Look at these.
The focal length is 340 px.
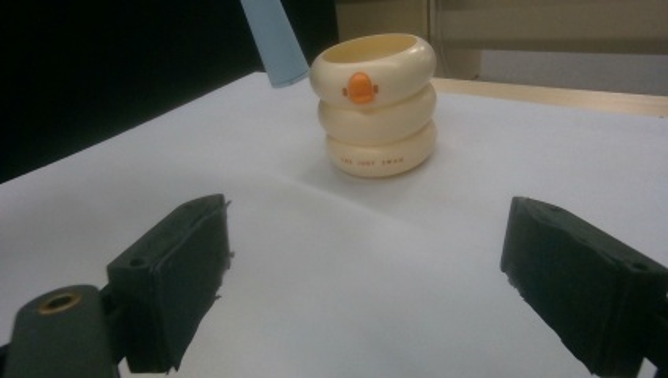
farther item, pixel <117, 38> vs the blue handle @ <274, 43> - Pixel <117, 38>.
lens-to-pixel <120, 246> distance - 29.0 centimetres.
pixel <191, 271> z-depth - 7.4 centimetres.
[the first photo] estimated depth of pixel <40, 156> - 53.9 centimetres.
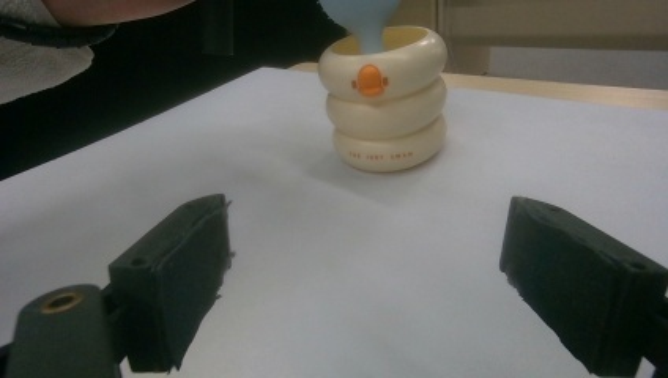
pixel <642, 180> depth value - 23.6 centimetres.
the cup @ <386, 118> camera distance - 26.0 centimetres.
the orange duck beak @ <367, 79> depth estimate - 24.1 centimetres.
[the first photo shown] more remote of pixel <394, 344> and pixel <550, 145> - Pixel <550, 145>.
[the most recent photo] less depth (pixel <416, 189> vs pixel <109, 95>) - Pixel <416, 189>.
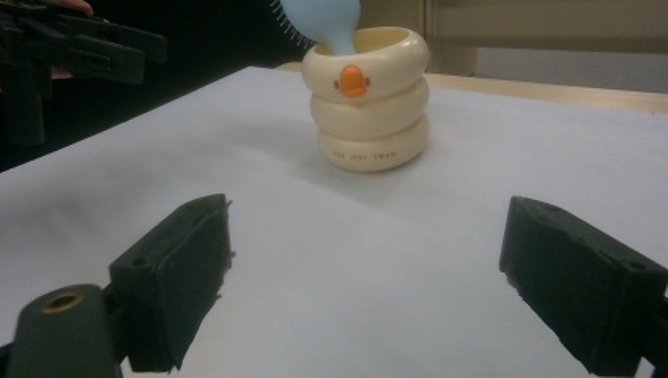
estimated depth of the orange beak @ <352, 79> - 24.1 centimetres.
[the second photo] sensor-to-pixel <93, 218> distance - 32.8 centimetres.
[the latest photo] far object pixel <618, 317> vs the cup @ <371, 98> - The cup @ <371, 98>.
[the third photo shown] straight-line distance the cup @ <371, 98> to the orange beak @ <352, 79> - 2.1 centimetres.
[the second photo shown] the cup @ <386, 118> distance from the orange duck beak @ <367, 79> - 3.5 centimetres.
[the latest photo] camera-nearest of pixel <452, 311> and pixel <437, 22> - Pixel <452, 311>.
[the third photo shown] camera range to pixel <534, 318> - 17.2 centimetres.
